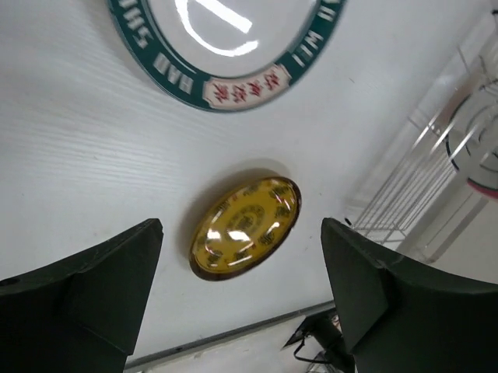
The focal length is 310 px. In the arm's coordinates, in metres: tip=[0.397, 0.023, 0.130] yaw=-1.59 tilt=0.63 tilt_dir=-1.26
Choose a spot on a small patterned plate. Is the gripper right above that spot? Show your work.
Small patterned plate: at (250, 223)
Spot straight below the gripper: (153, 129)
Error right in the picture ≈ 0.085 m
Error up in the picture ≈ -0.150 m
Picture right, in the arm's axes = (cos(yaw), sin(yaw)) = (cos(-1.59), sin(-1.59)) = (-0.019, -1.000)
Picture up, in the arm's axes = (-sin(yaw), cos(yaw)) = (1.000, -0.019)
Move = error right × picture right + error up × picture up = 0.085 × (-0.019, -1.000) + (-0.150) × (1.000, -0.019) = (-0.152, -0.082) m
Target = tip + move = (0.397, 0.023) + (-0.152, -0.082) = (0.245, -0.059) m
Distance to move = √((-0.152)² + (-0.082)²) = 0.173 m
Lined up (within 0.02 m)? 0.173 ≥ 0.02, so no
